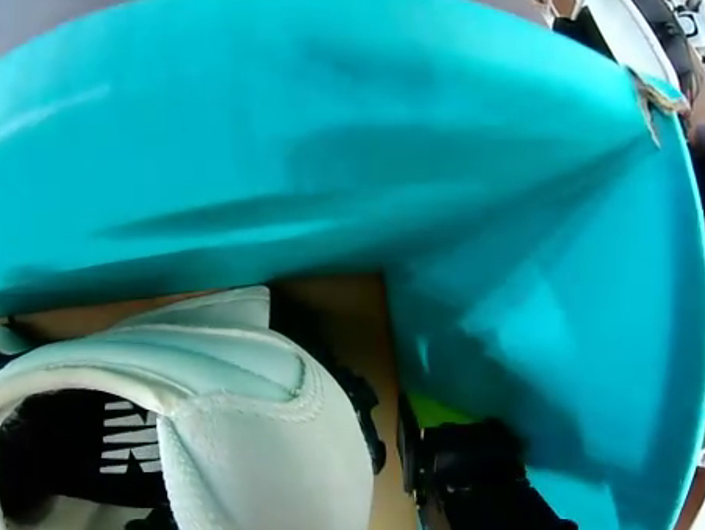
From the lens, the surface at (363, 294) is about 6.1 inches away.
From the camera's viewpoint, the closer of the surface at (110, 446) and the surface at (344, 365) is the surface at (110, 446).
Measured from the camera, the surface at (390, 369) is 6.1 inches away.
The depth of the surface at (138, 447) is 3.4 inches.
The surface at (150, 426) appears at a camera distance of 3.5 inches.
